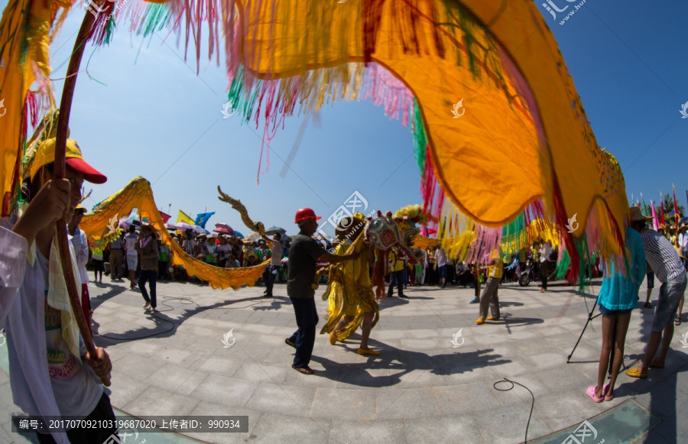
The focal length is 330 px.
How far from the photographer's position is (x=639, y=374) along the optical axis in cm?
313

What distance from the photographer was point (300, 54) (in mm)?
1252

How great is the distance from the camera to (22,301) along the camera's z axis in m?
1.26

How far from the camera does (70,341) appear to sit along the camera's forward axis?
1378 mm

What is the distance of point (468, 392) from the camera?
9.77ft

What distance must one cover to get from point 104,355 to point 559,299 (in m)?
8.45

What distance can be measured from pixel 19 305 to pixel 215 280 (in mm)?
5860

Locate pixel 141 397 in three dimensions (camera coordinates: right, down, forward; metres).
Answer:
(-1.71, 1.48, 2.81)

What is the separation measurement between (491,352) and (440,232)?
259cm

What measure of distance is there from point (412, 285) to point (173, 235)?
7937 millimetres

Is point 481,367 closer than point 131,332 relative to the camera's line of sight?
Yes

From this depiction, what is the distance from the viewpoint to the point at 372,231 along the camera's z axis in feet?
12.3

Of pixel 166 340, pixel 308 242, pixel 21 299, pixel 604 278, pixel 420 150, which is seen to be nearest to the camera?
pixel 21 299

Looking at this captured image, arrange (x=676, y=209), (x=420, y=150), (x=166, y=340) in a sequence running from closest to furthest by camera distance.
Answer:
1. (x=420, y=150)
2. (x=166, y=340)
3. (x=676, y=209)

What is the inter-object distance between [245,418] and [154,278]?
3992mm

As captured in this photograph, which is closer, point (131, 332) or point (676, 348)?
point (676, 348)

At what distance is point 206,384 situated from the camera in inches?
122

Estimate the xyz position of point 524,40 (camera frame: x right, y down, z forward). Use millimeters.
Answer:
(704, -706, 1300)

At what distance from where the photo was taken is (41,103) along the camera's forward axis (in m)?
1.18

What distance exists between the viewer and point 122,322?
4992 mm

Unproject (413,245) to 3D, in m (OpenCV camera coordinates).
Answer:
(0.95, 0.32, 4.51)

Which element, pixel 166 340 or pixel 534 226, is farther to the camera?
pixel 166 340

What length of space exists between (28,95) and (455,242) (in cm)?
229
